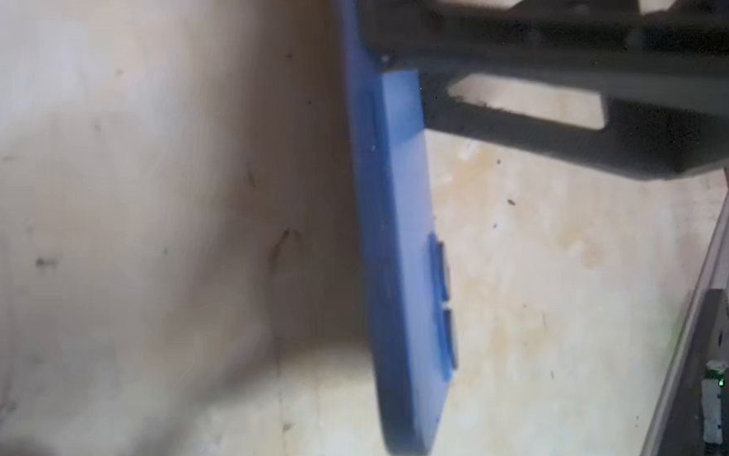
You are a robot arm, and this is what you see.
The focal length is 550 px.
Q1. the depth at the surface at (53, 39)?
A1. 4.0 inches, roughly.

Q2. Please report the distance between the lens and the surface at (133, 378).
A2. 4.3 inches, roughly.

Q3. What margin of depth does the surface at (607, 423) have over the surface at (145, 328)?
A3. About 6.5 inches.

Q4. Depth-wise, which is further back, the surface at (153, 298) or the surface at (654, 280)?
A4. That's the surface at (654, 280).

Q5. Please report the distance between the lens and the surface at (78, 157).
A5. Around 4.1 inches.

